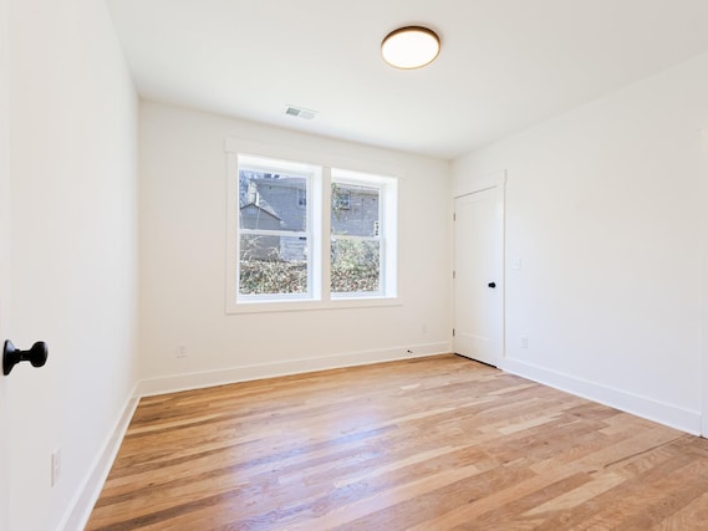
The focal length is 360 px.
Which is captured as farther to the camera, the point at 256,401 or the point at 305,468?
the point at 256,401

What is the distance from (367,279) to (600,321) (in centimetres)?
240

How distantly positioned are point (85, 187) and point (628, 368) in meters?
3.78

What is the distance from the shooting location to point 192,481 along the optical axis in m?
1.88

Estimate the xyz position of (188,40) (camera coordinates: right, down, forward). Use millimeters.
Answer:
(-1073, -1464, 2352)

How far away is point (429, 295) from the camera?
461cm

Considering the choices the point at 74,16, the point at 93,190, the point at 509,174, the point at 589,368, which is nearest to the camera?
the point at 74,16

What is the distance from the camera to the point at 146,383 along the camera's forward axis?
313cm

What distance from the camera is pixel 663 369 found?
257 cm

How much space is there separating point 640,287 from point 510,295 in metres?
1.21

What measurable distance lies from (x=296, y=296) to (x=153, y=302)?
136cm

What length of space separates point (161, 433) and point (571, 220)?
367 cm

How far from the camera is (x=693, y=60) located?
7.94 feet

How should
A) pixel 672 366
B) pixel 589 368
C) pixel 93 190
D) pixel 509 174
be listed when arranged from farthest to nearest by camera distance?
pixel 509 174 → pixel 589 368 → pixel 672 366 → pixel 93 190

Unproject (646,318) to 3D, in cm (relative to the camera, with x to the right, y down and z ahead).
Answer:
(222, 41, 268)

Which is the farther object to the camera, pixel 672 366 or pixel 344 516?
pixel 672 366

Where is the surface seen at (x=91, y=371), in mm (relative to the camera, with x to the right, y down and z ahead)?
(-1293, 522, 1796)

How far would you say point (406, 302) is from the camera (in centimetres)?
443

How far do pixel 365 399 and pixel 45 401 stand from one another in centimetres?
220

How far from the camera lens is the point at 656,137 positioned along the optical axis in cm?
262

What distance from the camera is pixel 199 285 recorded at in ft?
11.1

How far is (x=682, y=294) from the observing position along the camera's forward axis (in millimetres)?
2475
